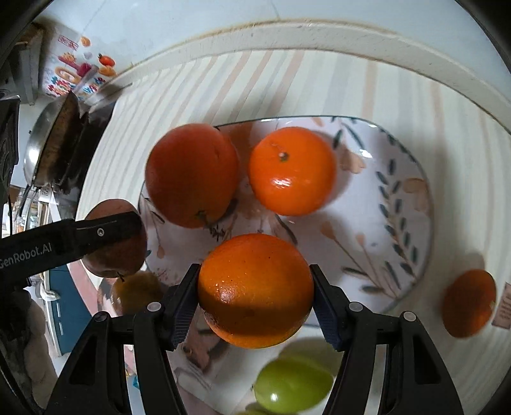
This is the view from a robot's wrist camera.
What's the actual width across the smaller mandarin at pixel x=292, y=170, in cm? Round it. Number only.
6
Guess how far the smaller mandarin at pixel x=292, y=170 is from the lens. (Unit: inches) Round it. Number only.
4
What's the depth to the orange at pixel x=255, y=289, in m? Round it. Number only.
0.08
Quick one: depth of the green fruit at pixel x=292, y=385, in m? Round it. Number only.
0.10
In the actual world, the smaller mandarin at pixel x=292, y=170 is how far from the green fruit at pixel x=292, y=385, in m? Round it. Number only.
0.14
